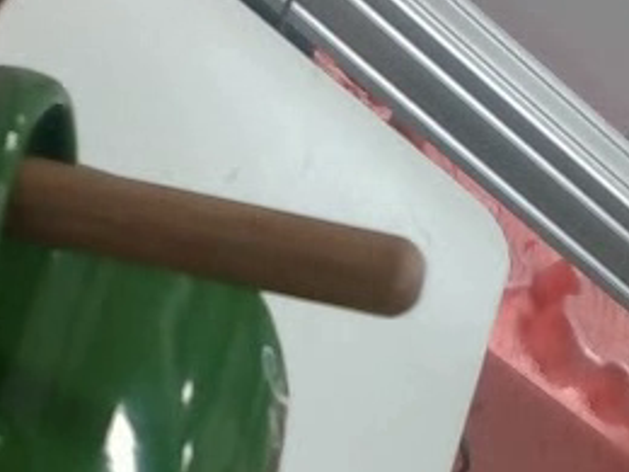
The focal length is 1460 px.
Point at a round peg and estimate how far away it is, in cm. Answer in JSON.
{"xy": [214, 238], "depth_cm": 15.7}
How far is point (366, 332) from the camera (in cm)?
63.4
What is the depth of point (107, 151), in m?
0.601
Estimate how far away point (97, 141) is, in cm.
60.0
